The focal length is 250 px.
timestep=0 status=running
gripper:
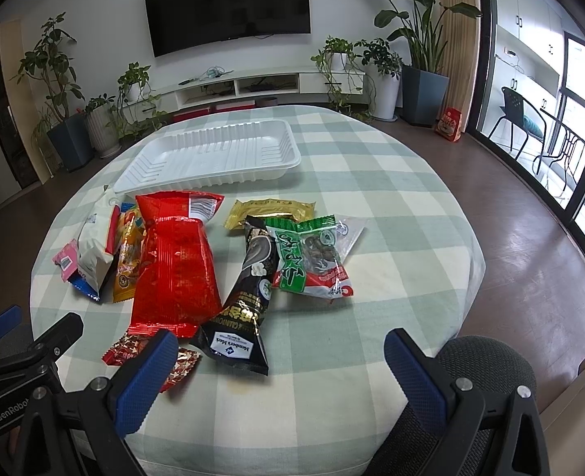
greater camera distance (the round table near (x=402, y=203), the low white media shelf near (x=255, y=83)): The low white media shelf.
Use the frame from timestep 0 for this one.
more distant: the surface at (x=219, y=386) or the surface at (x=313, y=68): The surface at (x=313, y=68).
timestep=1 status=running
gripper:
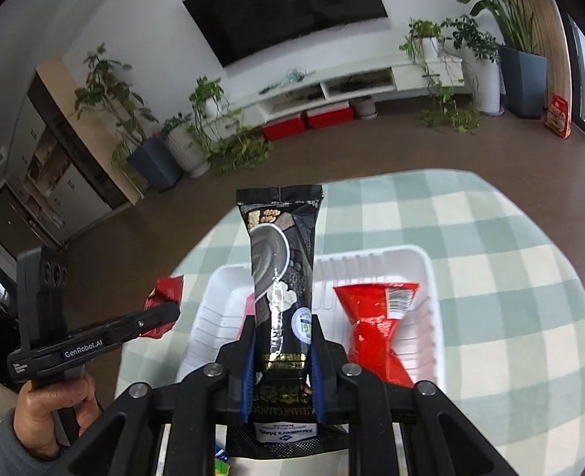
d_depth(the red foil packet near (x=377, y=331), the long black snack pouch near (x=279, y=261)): 6.1 cm.
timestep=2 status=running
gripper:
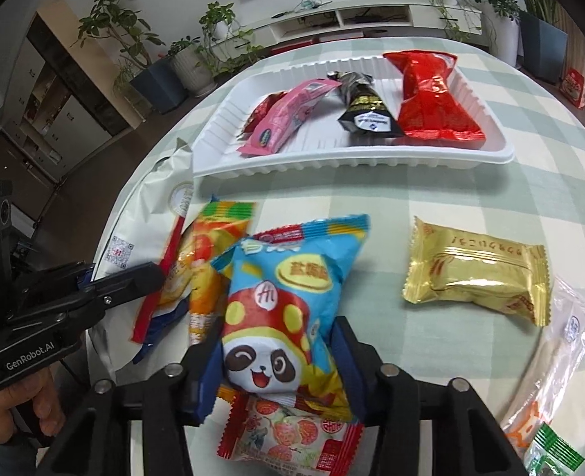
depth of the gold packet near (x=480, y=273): 9.5 cm.
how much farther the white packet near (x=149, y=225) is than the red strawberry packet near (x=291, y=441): 5.4 cm.
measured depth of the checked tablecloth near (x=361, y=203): 16.0 cm.
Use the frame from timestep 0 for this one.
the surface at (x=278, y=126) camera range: 42.4 cm.
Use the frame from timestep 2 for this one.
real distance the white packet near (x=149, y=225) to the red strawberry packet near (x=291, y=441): 14.6 cm.
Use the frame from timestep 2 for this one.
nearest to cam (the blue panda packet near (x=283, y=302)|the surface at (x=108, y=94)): The blue panda packet near (x=283, y=302).
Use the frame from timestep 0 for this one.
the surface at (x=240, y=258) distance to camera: 23.1 cm.
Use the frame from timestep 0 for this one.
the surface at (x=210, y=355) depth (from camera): 13.7 cm.
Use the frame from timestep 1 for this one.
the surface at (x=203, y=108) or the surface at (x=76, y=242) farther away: The surface at (x=76, y=242).
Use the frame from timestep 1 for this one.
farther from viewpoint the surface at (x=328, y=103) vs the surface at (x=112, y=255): The surface at (x=112, y=255).
